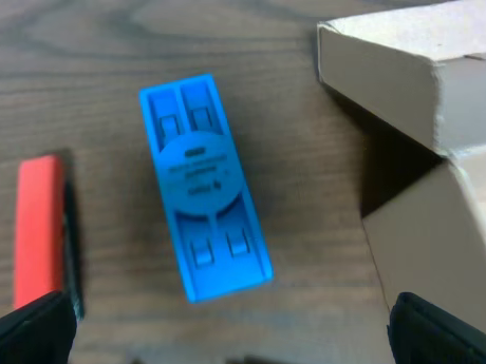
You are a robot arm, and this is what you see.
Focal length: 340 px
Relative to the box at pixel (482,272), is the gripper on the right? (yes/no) No
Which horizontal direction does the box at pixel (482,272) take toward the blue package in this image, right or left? left
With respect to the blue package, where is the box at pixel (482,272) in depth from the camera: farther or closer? closer
